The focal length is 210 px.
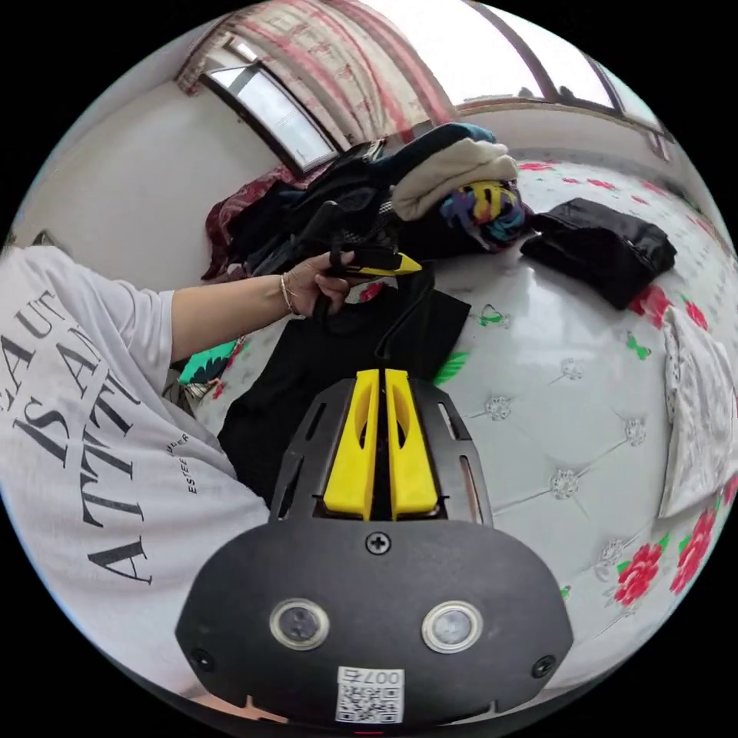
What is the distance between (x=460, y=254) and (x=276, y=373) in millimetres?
515

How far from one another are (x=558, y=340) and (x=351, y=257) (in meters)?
0.312

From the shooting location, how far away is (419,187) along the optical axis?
32.5 centimetres

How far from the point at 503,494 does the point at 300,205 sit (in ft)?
2.319

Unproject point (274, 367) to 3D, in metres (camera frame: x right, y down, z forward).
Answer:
(-0.247, -0.028, 0.518)

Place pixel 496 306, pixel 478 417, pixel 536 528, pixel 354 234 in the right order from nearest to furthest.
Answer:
pixel 536 528 → pixel 478 417 → pixel 496 306 → pixel 354 234

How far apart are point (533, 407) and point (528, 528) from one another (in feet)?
0.441

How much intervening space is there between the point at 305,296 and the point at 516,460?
36.7 centimetres

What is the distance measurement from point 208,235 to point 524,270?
1862 millimetres

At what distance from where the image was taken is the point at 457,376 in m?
0.283

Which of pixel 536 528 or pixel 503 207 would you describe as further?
pixel 503 207

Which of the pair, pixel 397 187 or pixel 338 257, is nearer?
pixel 338 257

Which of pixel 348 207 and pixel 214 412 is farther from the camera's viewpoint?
pixel 214 412

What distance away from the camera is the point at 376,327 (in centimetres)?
42.4

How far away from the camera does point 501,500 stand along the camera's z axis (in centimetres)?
18.1

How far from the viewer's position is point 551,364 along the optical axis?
0.221m

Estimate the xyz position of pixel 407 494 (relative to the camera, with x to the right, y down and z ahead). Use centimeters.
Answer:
(1.1, 3.6, 6.1)

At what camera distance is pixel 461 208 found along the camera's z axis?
289mm

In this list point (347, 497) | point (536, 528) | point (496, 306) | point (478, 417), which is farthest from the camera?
point (496, 306)

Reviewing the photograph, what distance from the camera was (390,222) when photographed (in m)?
0.552

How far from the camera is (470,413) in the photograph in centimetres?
24.9

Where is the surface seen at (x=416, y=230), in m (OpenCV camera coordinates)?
(0.099, -0.328, 0.409)

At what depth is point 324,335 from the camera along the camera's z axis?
0.491 m
